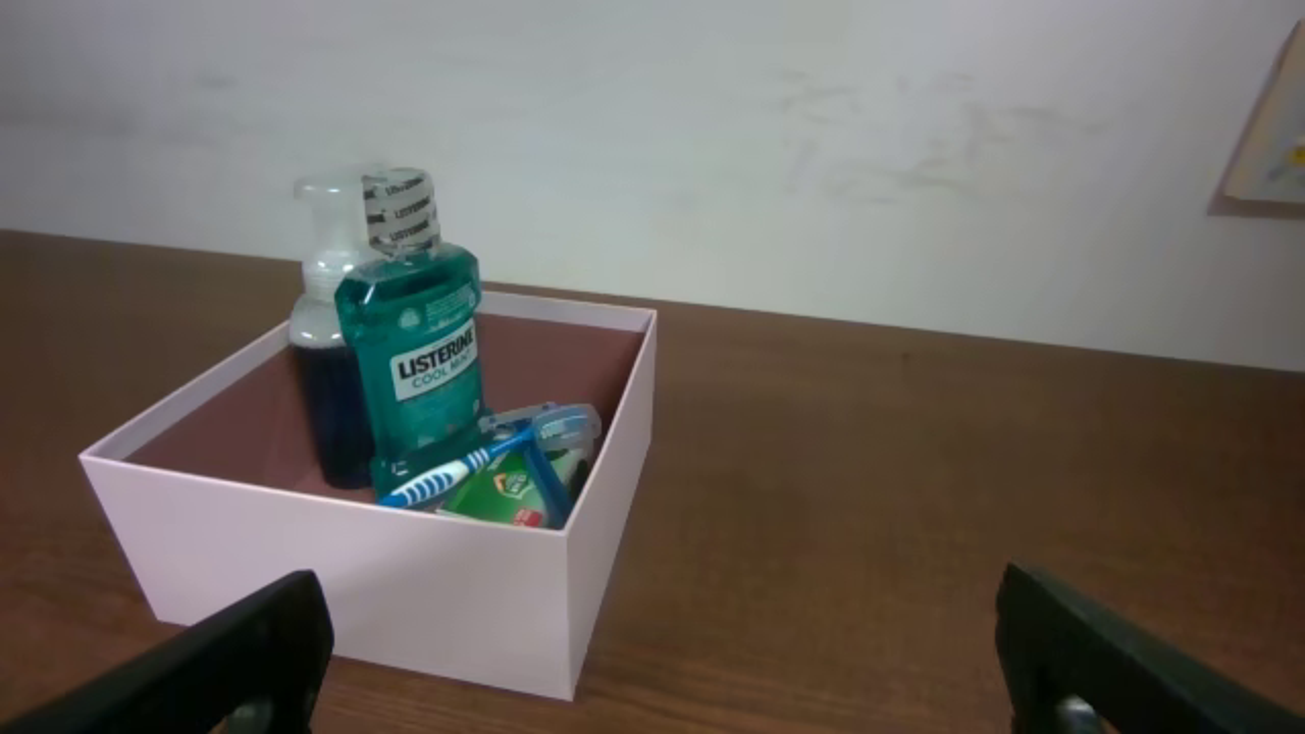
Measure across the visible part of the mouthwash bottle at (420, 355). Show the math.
Physical size ≈ 15.0 cm
Opposite edges: (383, 173), (443, 462)
Size in pixels = √((443 − 383)² + (462 − 173)²) = 295 px
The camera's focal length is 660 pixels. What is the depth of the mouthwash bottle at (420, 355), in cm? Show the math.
Distance = focal length × physical size / size in pixels = 660 × 15.0 / 295 = 33.6 cm
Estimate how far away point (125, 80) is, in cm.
63.9
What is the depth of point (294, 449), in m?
0.373
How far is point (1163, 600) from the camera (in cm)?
33.1
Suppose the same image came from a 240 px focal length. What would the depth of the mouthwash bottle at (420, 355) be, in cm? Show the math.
Distance = focal length × physical size / size in pixels = 240 × 15.0 / 295 = 12.2 cm
